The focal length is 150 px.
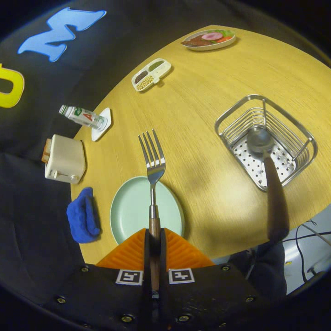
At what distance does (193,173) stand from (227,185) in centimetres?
6.3

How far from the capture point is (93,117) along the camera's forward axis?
1.449 ft

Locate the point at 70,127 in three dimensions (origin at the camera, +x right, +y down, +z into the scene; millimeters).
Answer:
(-475, -231, 636)

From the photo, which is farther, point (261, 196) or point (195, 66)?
point (195, 66)

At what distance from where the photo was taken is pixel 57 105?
0.495 meters

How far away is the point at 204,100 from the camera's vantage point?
10.43 inches

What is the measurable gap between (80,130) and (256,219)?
79.9cm

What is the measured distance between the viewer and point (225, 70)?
0.796 feet

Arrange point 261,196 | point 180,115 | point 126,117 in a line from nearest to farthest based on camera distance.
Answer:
1. point 261,196
2. point 180,115
3. point 126,117

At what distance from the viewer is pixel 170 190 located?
24.7cm

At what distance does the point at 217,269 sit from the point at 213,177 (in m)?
0.178

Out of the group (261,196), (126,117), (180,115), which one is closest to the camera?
(261,196)

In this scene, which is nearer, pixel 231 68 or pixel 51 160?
pixel 231 68

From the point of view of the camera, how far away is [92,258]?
0.372m

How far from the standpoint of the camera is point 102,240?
0.354 m

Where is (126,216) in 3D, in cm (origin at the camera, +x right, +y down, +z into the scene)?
(-8.6, 12.9, 30.9)

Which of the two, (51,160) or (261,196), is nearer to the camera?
(261,196)

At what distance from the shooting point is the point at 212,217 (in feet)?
0.697

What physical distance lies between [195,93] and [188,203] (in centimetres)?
24.9

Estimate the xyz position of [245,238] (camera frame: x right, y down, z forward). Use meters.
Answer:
(0.118, 0.119, 0.173)

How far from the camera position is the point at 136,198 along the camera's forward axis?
30.4 cm

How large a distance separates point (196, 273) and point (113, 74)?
2.286 ft

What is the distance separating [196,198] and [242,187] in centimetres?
7.8
